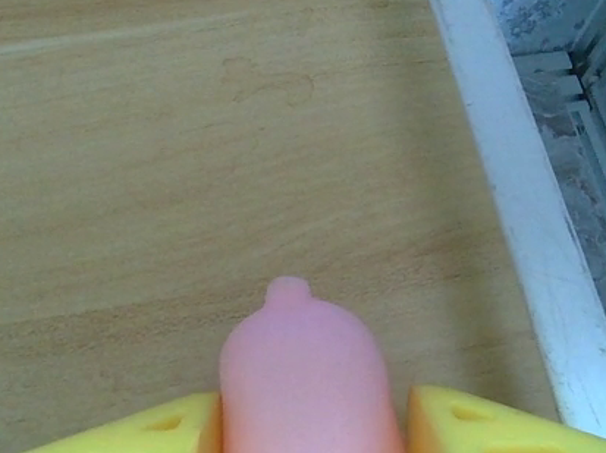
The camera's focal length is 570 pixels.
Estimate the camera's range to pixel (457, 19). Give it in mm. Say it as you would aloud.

One hundred twelve millimetres

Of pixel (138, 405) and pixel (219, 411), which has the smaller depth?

Pixel (219, 411)

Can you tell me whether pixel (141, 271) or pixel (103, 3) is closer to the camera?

Pixel (141, 271)

